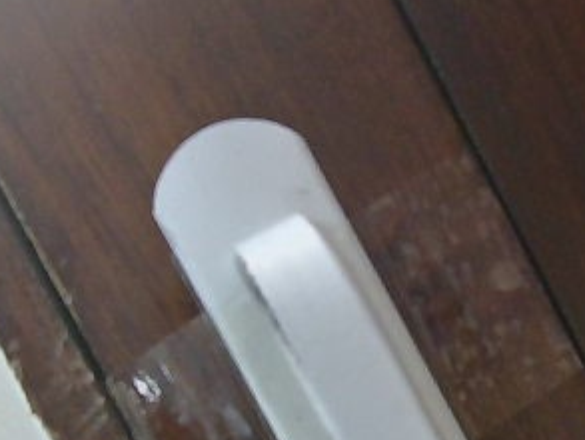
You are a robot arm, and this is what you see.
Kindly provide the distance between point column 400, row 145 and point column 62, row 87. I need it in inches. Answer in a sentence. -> They're about 2.4 in apart.
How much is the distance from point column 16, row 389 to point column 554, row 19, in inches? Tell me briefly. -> Best guess: 4.8 in.
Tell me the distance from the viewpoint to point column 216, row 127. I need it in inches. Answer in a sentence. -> Point column 216, row 127 sits about 6.6 in away.
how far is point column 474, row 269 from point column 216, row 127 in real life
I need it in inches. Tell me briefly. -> About 2.1 in apart.
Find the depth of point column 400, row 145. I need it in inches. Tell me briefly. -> Looks like 6.9 in.
